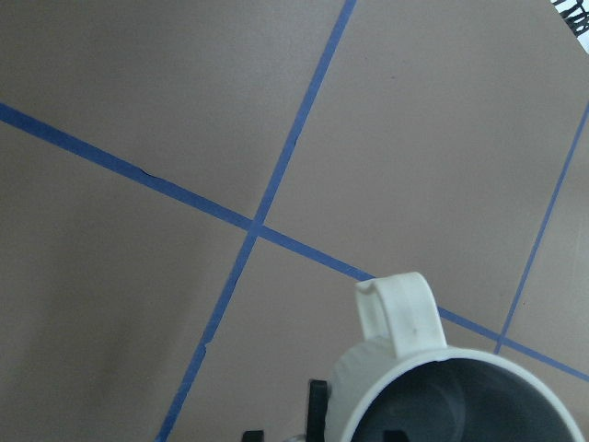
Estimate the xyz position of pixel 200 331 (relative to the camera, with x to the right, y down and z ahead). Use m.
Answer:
(-0.076, 0.087, 0.345)

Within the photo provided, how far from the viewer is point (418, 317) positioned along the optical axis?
0.168m

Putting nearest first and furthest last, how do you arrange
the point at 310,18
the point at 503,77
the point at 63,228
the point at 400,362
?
the point at 400,362 → the point at 63,228 → the point at 310,18 → the point at 503,77

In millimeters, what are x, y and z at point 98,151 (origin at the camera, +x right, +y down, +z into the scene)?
(-133, -49, 291)

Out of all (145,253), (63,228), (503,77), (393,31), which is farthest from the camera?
(503,77)

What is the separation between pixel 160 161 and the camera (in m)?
0.311

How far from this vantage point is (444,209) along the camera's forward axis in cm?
47.0

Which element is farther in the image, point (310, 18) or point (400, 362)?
point (310, 18)

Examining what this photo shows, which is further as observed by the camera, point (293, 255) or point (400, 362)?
point (293, 255)

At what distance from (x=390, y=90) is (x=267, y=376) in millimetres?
289

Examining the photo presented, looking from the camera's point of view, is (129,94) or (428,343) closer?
(428,343)

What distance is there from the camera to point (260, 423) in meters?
0.385

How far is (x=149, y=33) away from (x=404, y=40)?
23.9cm

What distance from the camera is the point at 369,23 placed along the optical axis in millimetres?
387

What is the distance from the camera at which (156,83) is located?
303mm

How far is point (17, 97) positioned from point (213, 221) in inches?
5.98

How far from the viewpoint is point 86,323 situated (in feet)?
0.987

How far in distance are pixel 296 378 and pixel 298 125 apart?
0.231m

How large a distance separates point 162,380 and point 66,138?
19.2cm

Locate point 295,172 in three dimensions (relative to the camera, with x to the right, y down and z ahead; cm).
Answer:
(0.1, -4.4, 36.9)

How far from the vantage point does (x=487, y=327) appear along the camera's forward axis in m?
0.539

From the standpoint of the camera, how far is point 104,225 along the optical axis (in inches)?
11.75

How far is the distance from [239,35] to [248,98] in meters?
0.047
